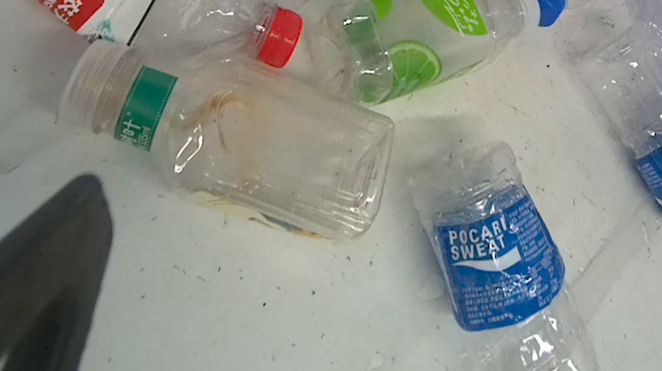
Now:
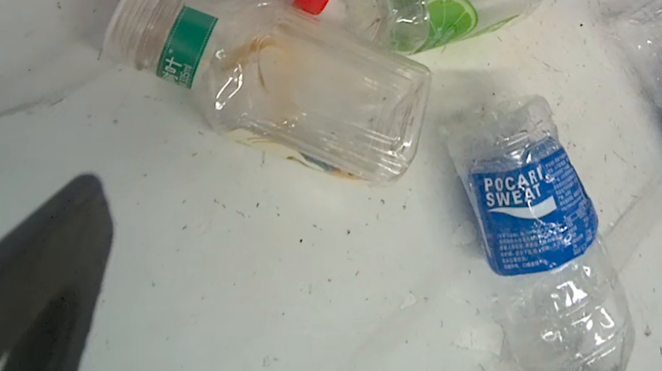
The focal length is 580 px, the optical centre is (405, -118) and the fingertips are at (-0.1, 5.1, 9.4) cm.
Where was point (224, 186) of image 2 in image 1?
[185, 251]
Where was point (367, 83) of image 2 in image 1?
[332, 136]
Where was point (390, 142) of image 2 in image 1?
[352, 198]
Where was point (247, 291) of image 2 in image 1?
[208, 361]
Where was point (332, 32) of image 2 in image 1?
[295, 86]
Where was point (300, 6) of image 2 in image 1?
[263, 59]
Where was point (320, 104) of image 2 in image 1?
[282, 161]
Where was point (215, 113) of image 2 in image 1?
[174, 175]
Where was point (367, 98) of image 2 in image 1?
[333, 151]
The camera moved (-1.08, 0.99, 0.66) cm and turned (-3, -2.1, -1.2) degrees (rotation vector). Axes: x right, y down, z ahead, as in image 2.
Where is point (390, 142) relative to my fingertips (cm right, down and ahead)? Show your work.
Same point in image 1: (352, 198)
Lens distortion: small
Without the rotation = (352, 198) rotated by (3, 2.1, 1.2) degrees = (368, 158)
Parallax in x = 368 - 390 = -22 px
Pixels from centre = 368 - 405 = -37 px
Depth = (focal length · move right - pixels from centre · move ahead) / parallax = (580 · (-1.08) - (-37) · 0.66) / (-22) = (-626.4 - (-24.42)) / (-22) = -601.98 / (-22) = 27.4 cm
Right of the camera ≈ -0.7 cm
Down from the camera ≈ 11.5 cm
Offset = (right, down, depth) - fingertips = (-0.7, 11.5, 27.4) - (-0.1, 5.1, 9.4) = (-0.6, 6.4, 18.0) cm
Between the fingers? no
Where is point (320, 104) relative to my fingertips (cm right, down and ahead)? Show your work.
Same point in image 1: (282, 161)
Lens distortion: small
Without the rotation = (282, 161) rotated by (3, 2.1, 1.2) degrees = (301, 120)
Parallax in x = 301 - 320 = -19 px
Pixels from centre = 301 - 405 = -104 px
Depth = (focal length · move right - pixels from centre · move ahead) / parallax = (580 · (-1.08) - (-104) · 0.66) / (-19) = (-626.4 - (-68.64)) / (-19) = -557.76 / (-19) = 29.4 cm
Right of the camera ≈ -4.3 cm
Down from the camera ≈ 10.5 cm
Offset = (right, down, depth) - fingertips = (-4.3, 10.5, 29.4) - (-0.1, 5.1, 9.4) = (-4.2, 5.4, 20.0) cm
Between the fingers? no
